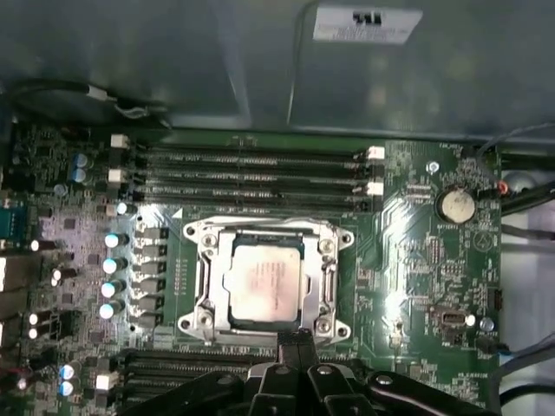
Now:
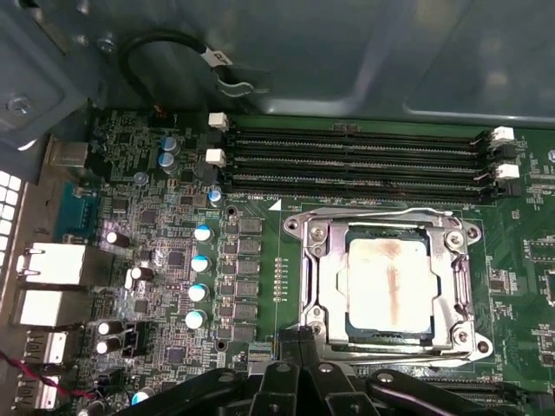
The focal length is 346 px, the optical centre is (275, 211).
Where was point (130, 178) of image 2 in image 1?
[52, 189]
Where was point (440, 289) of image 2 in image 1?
[309, 287]
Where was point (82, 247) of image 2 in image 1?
[5, 260]
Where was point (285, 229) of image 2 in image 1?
[184, 234]
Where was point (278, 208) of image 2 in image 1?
[180, 216]
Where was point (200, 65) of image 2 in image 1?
[91, 99]
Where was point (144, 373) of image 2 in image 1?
[72, 349]
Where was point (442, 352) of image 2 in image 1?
hidden
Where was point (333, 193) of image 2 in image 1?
[228, 202]
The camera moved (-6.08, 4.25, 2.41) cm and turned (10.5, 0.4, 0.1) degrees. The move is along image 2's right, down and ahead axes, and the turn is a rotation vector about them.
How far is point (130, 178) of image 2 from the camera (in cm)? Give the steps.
In image 1: (52, 189)
Lens distortion: small
Corrected for the turn = (52, 189) rotated by (-10.5, -0.4, -0.1) degrees = (47, 253)
Disparity in x = 47 - 130 = -83 px
Pixels from centre = 47 - 275 = -228 px
Depth = (focal length × move right - pixels from centre × move ahead) / disparity = (346 × (-6.08) - (-228) × 2.41) / (-83) = (-2103.68 - (-549.48)) / (-83) = -1554.2 / (-83) = 18.7 cm
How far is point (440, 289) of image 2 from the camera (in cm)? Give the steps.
In image 1: (309, 287)
Lens distortion: small
Corrected for the turn = (309, 287) rotated by (-10.5, -0.4, -0.1) degrees = (309, 357)
Disparity in x = 309 - 440 = -131 px
Pixels from centre = 309 - 275 = 34 px
Depth = (focal length × move right - pixels from centre × move ahead) / disparity = (346 × (-6.08) - 34 × 2.41) / (-131) = (-2103.68 - 81.94) / (-131) = -2185.62 / (-131) = 16.7 cm
